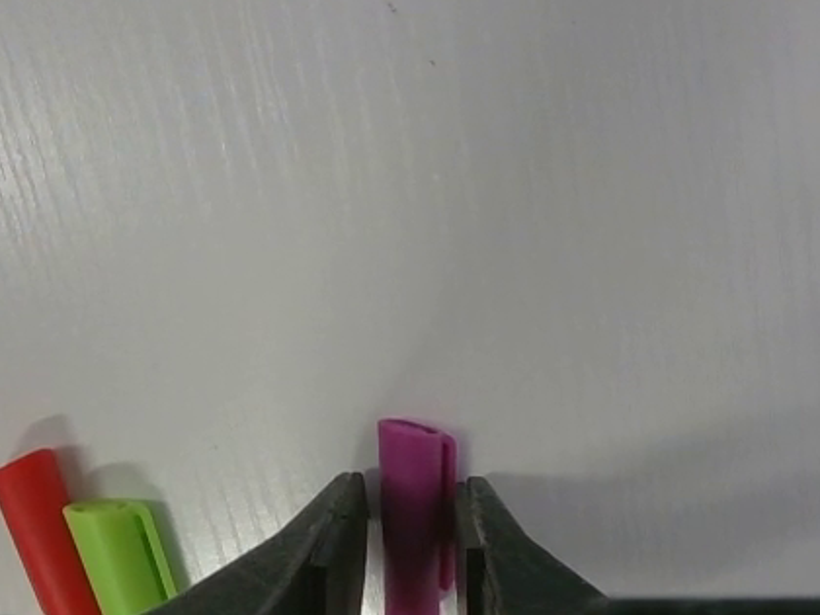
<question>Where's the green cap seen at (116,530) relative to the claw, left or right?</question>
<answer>I'd say left.</answer>
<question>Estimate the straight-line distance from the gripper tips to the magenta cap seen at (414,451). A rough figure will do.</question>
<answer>Around 1 centimetre, I'd say.</answer>
